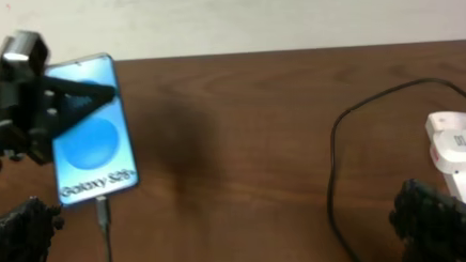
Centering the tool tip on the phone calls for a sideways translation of 110 mm left.
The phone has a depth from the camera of 329 mm.
